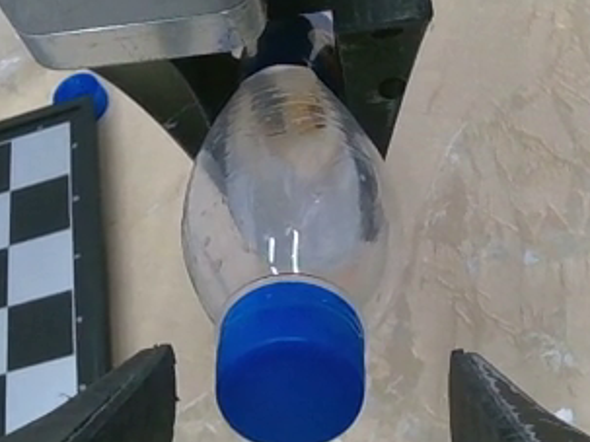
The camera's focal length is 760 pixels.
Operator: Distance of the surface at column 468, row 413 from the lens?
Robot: Maybe 12.3 centimeters.
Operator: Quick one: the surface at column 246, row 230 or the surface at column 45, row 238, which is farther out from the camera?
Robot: I think the surface at column 45, row 238.
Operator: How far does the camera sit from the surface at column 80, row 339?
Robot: 36.8 centimeters from the camera.
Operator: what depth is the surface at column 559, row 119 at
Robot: I'd say 37.9 centimeters.
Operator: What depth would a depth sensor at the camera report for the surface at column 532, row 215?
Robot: Looks like 35.9 centimeters.
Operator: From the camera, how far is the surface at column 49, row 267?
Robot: The depth is 39.4 centimeters.
